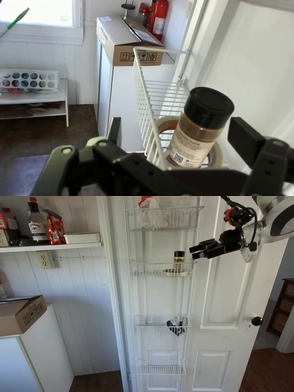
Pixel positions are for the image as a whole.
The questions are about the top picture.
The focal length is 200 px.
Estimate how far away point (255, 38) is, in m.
0.252
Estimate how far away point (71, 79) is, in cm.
165.9
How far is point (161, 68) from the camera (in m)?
1.086
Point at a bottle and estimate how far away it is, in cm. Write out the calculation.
Pixel: (197, 130)
Edge pixels: (178, 120), (217, 137)
Span in pixels = sqrt((217 - 178)^2 + (137 - 120)^2) = 43 px
Actual span ≈ 4.3 cm
Distance = focal length * actual span / span in pixels = 200 * 4.3 / 43 = 20.0 cm
